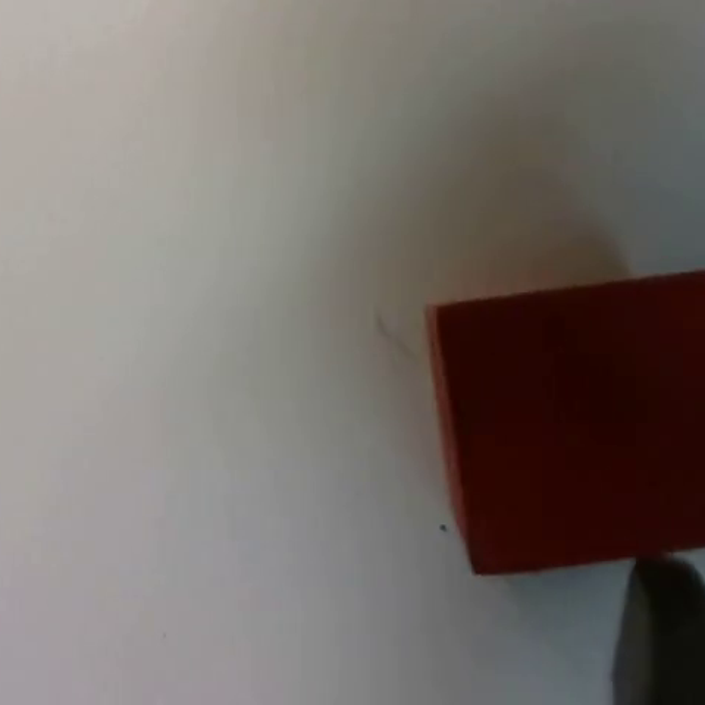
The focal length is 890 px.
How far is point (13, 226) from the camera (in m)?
0.19
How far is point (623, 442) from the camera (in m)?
0.15
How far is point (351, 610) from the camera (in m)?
0.19
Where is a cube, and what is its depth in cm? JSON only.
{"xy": [589, 419], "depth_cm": 14.6}
